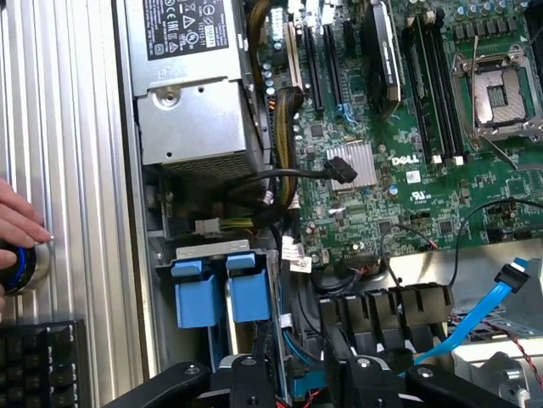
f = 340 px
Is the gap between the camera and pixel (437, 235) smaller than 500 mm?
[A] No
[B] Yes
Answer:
B
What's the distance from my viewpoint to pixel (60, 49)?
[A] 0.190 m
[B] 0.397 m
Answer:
B
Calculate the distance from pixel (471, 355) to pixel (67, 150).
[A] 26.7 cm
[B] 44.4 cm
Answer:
B
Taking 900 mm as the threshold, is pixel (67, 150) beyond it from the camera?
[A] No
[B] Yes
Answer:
A
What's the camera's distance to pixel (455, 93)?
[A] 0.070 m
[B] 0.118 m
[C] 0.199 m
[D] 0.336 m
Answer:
D
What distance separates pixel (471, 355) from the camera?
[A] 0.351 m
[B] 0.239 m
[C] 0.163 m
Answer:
B
